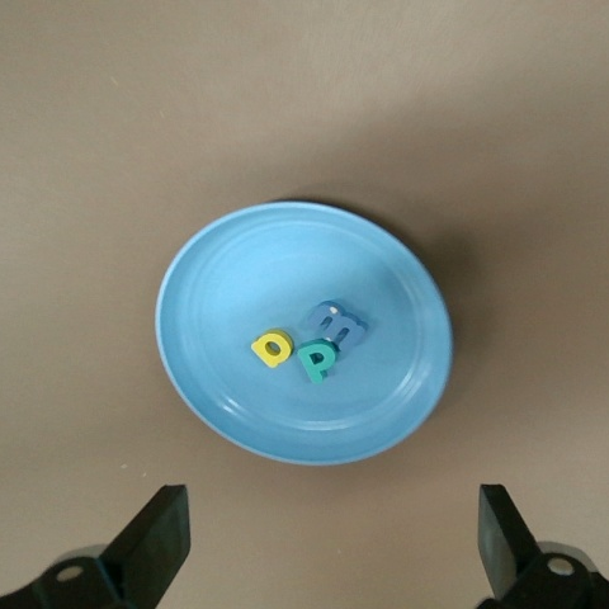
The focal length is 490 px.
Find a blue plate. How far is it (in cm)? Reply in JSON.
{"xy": [251, 275], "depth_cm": 32.8}
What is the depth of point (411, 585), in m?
0.455
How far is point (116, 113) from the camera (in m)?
0.296
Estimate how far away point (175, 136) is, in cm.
30.0
